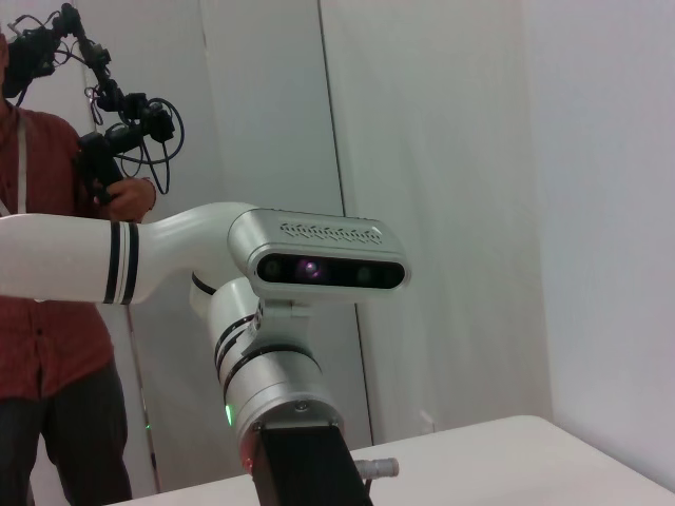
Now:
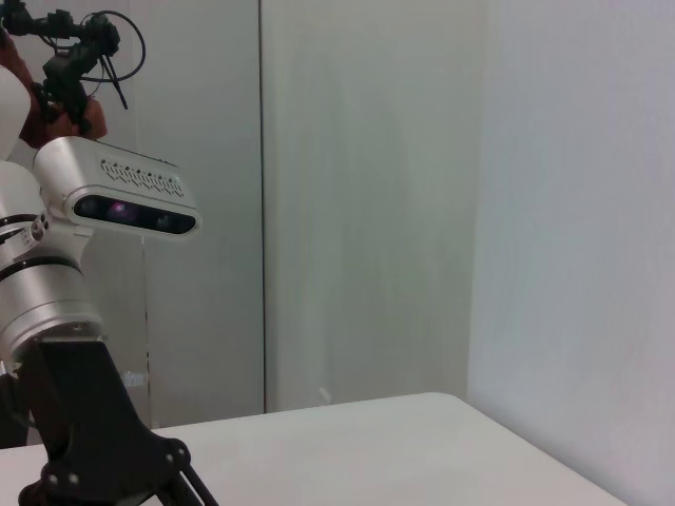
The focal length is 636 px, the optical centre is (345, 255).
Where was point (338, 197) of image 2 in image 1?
[418, 228]
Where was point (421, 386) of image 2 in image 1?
[516, 404]
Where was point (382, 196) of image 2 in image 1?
[459, 225]
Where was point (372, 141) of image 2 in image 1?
[445, 174]
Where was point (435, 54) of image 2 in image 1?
[494, 90]
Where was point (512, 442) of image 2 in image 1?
[597, 459]
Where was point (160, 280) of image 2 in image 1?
hidden
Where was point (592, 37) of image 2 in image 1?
[626, 86]
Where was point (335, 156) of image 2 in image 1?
[412, 190]
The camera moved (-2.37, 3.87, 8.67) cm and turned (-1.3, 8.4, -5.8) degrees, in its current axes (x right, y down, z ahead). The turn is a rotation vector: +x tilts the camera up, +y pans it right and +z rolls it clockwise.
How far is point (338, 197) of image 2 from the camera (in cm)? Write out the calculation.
In image 1: (418, 228)
Lens distortion: small
Corrected for the turn = (418, 228) rotated by (1.3, -8.4, 5.8) degrees = (328, 217)
Shift in y = 217 - 197 = 20 px
Pixels from centre = 217 - 255 = -38 px
Depth = (focal length * move down - pixels from centre * move ahead) / shift = (636 * 3.87 - (-38) * 8.67) / 20 = (2461.32 - (-329.46)) / 20 = 2790.78 / 20 = 139.5 cm
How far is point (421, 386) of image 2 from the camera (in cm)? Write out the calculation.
In image 1: (516, 404)
Lens distortion: small
Corrected for the turn = (516, 404) rotated by (1.3, -8.4, 5.8) degrees = (404, 397)
Shift in x = 404 - 421 = -17 px
Pixels from centre = 404 - 345 = 59 px
Depth = (focal length * move right - pixels from centre * move ahead) / shift = (636 * (-2.37) - 59 * 8.67) / (-17) = (-1507.32 - 511.53) / (-17) = -2018.85 / (-17) = 118.8 cm
